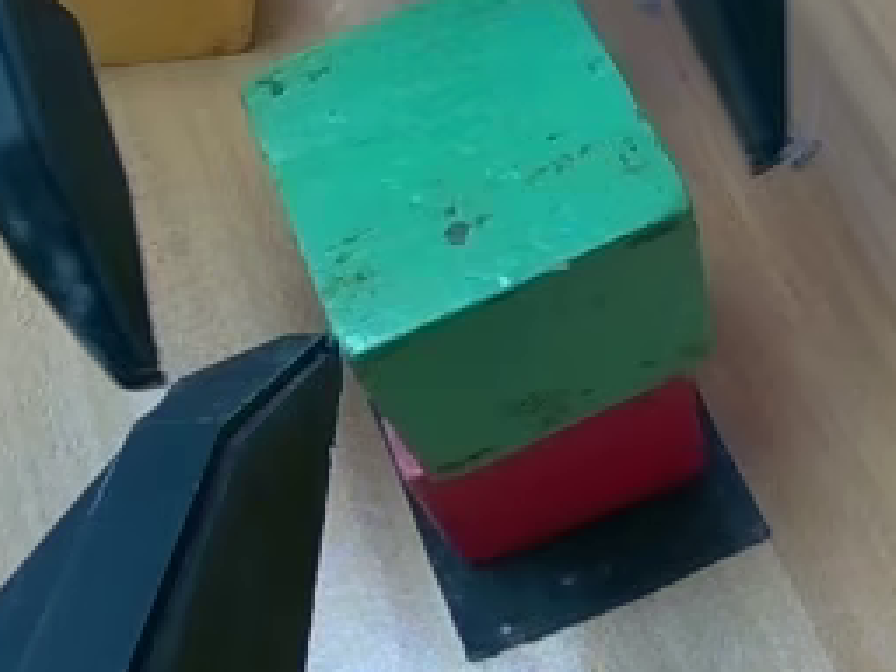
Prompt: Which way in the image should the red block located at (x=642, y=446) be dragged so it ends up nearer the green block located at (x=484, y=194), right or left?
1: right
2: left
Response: 2

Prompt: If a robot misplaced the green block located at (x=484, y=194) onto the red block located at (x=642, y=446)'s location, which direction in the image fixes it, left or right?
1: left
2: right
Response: 1

